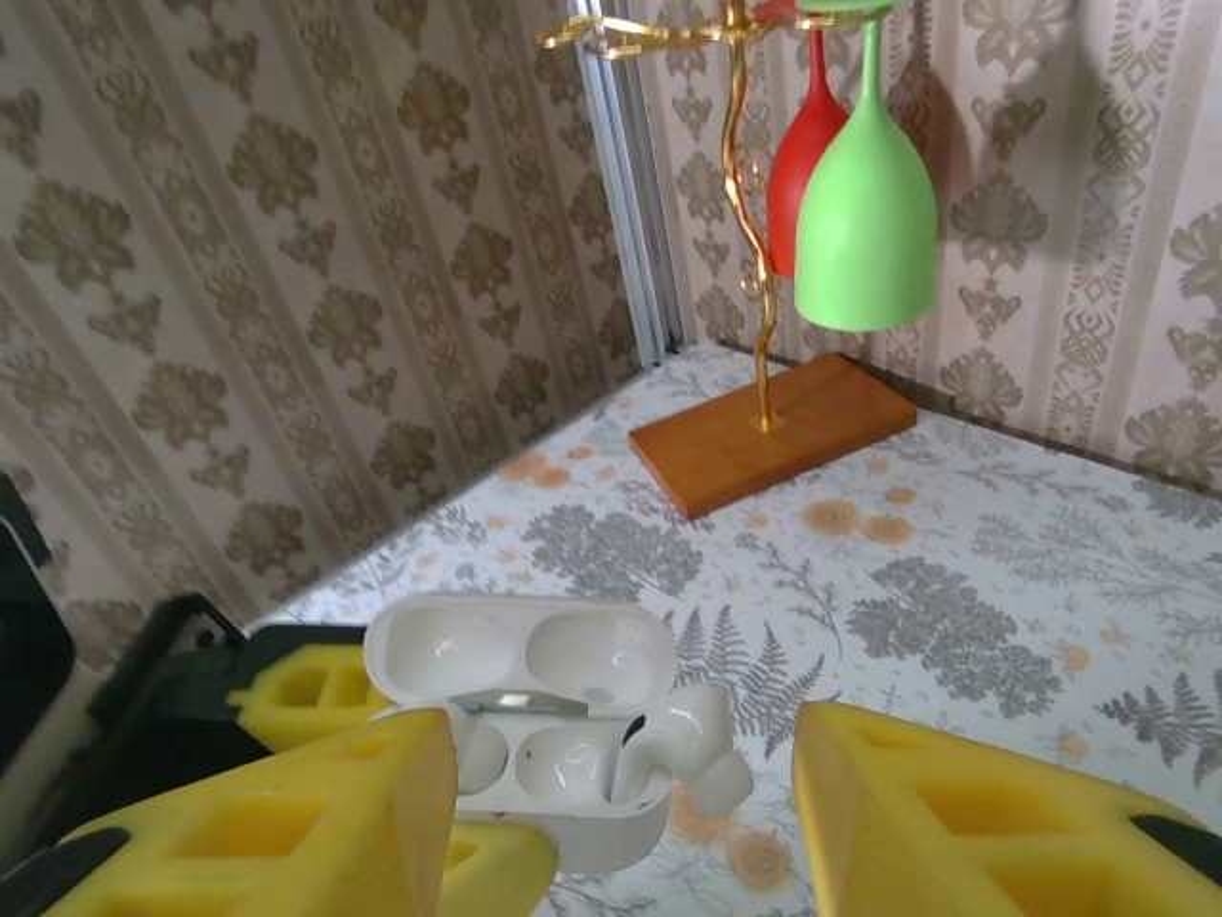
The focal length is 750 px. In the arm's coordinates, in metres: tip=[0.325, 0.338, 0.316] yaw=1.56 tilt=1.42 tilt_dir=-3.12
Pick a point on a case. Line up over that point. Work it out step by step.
Case: at (554, 812)
Spot straight below the gripper: below the image
Error right in the image ≈ -0.020 m
Error up in the image ≈ 0.016 m
Image right, in the arm's axes = (cos(yaw), sin(yaw)) = (cos(1.56), sin(1.56)) = (0.011, 1.000)
Image up, in the arm's axes = (-sin(yaw), cos(yaw)) = (-1.000, 0.011)
Move = error right × image right + error up × image up = -0.020 × (0.011, 1.000) + 0.016 × (-1.000, 0.011) = (-0.016, -0.020) m
Goal = tip + move = (0.325, 0.338) + (-0.016, -0.020) = (0.309, 0.318) m
Distance to move = √((-0.016)² + (-0.020)²) = 0.026 m
Lined up to begin with (within 0.02 m)? 0.026 ≥ 0.02, so no
